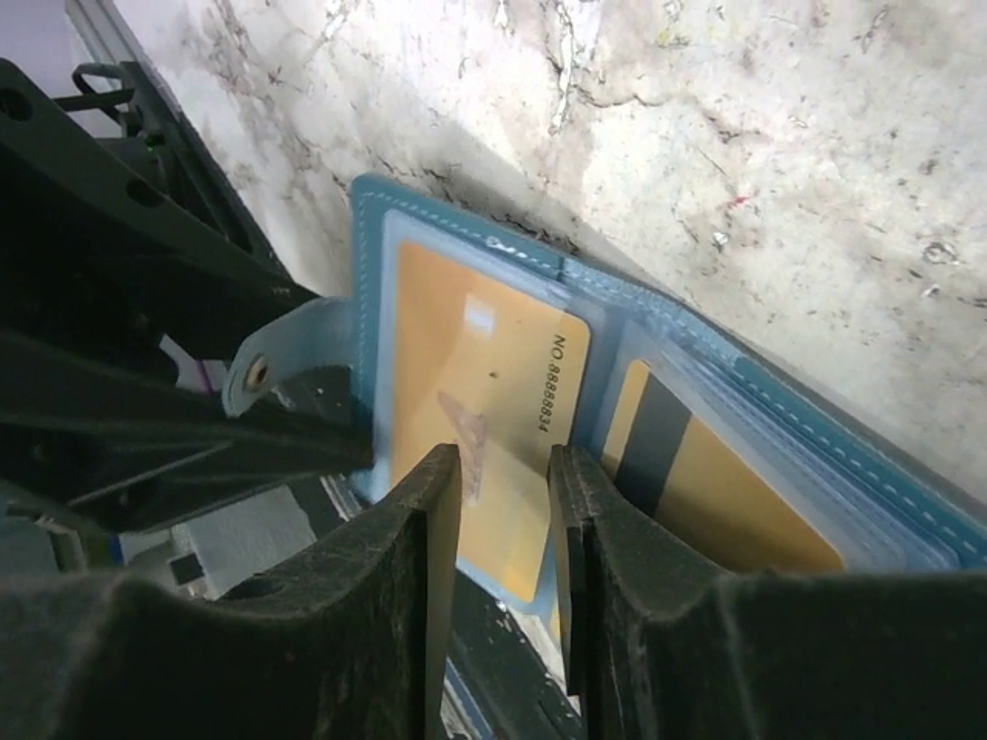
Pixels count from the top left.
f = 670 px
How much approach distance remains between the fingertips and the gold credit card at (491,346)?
0.019 meters
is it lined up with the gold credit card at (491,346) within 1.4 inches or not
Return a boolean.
true
